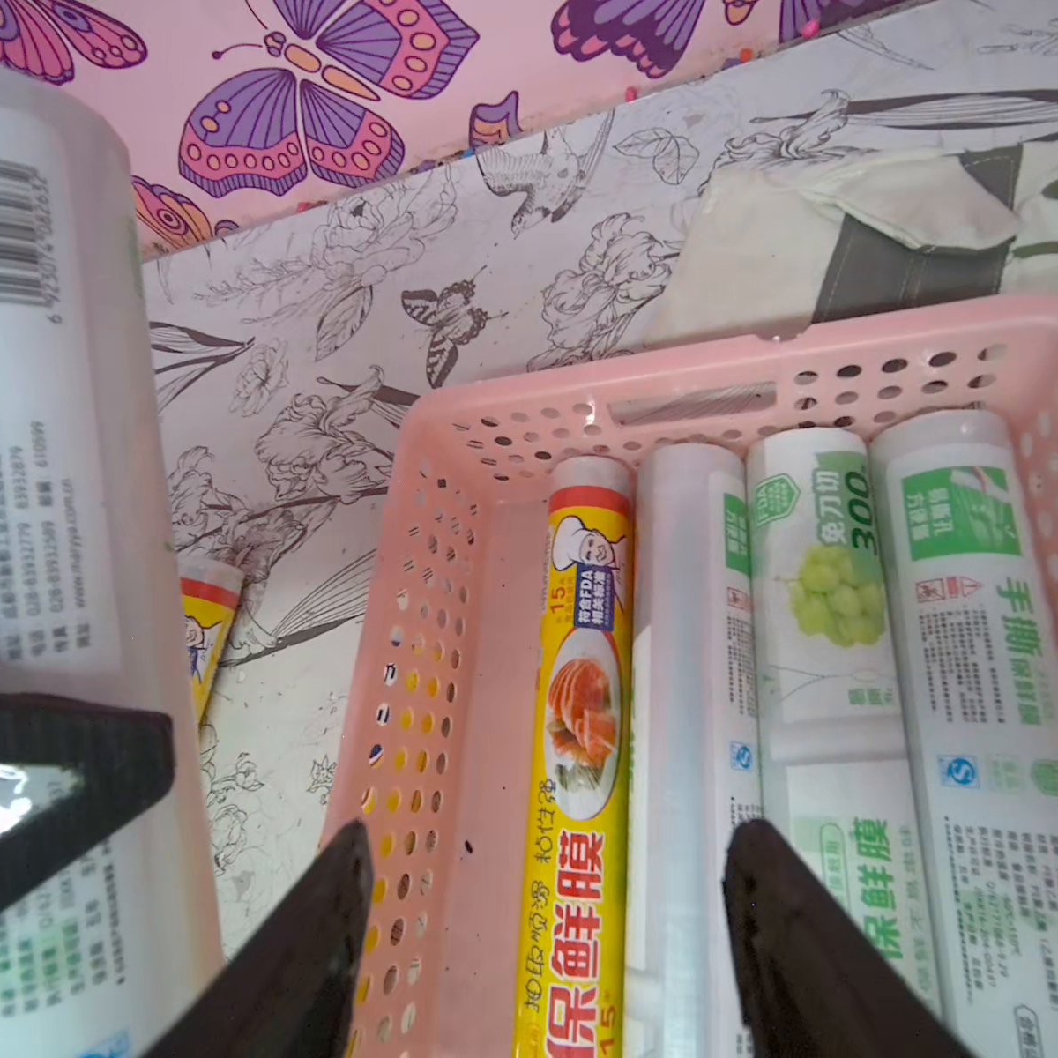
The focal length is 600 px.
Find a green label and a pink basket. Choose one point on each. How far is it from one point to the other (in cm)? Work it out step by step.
Green label: at (957, 504), depth ≈ 20.8 cm
Pink basket: at (435, 751), depth ≈ 25.9 cm
Gap in the image plane ≈ 21.7 cm
Depth gap = 25.9 - 20.8 = 5.1 cm
Straight-line distance = sqrt(gap in the image plane^2 + depth gap^2) = sqrt(21.7^2 + 5.1^2) = 22.3 cm
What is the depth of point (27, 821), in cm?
10.3
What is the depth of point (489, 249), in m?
0.421
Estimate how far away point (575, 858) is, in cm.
21.9
